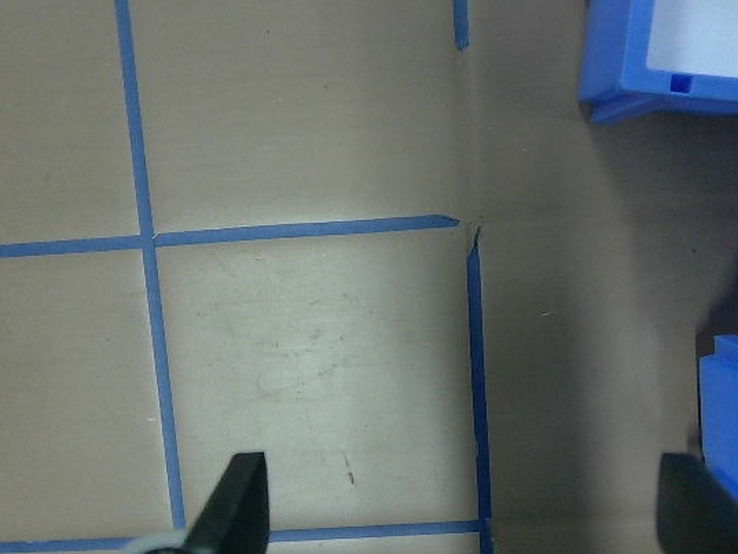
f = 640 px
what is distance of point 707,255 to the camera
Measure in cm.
about 46.0 centimetres
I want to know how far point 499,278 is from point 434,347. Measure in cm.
about 7.2 centimetres
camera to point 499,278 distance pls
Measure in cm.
about 47.3 centimetres
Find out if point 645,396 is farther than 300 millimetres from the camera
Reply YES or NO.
YES
